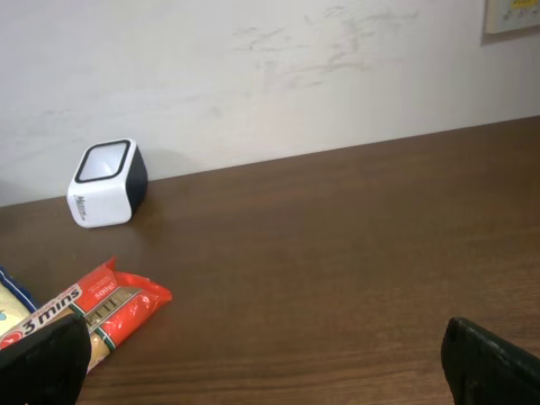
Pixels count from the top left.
How far from the camera would you say the spot at (165, 163) is in centimeters?

Approx. 63.7 centimetres.

Depth check: is the spot at (503, 72) in front of the spot at (311, 246) from the camera's point of view? (yes/no)

No.

From where this photo was taken, how far away is the spot at (326, 132) in centimeters?

Approx. 61.5 centimetres.

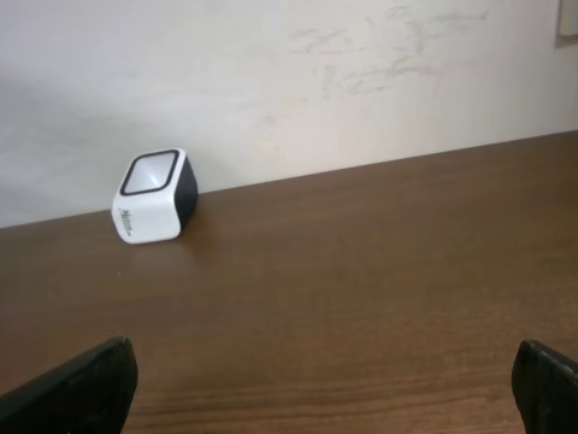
How far from the camera would you say the spot at (376, 97) is in centimeters?

Approx. 56.9 centimetres.

Depth check: is the spot at (30, 134) in front of the spot at (192, 335) from the camera's point of view? (yes/no)

No.

From where this photo was taken, how far away is the spot at (530, 171) in centimeters?

Approx. 48.8 centimetres.

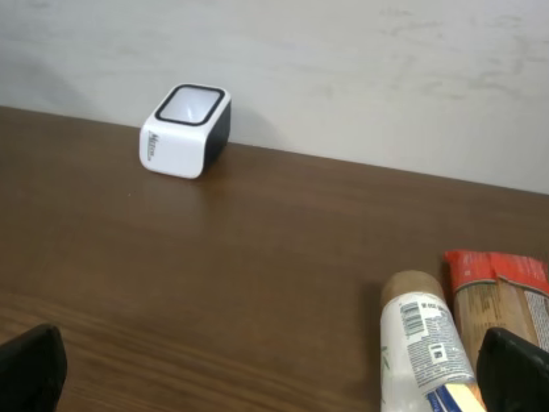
How far from the camera would you say the spot at (454, 221) is in centimeters?

Approx. 50.1 centimetres.

Depth check: is the spot at (44, 180) in front of the spot at (191, 30) from the camera's point of view? (yes/no)

Yes.

From where this photo was taken, how far away is the spot at (400, 402) in centimeters?

Approx. 24.7 centimetres.

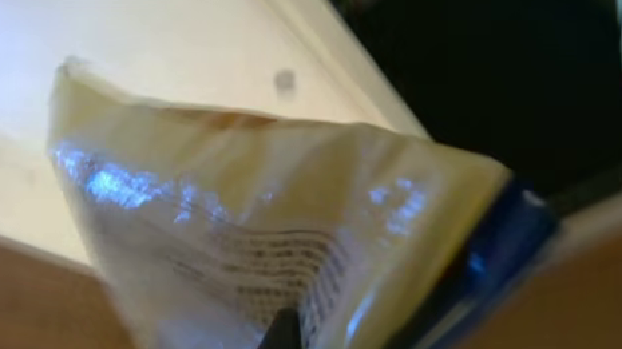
How far from the camera would you say the spot at (413, 67) is in centimeters?

Approx. 83.6 centimetres.

Depth check: is the spot at (543, 0) in front of the spot at (567, 155) from the camera's point of view? (yes/no)

Yes.

From where this photo was taken, how far away is the spot at (479, 92) in centimeters?

Approx. 83.4 centimetres.

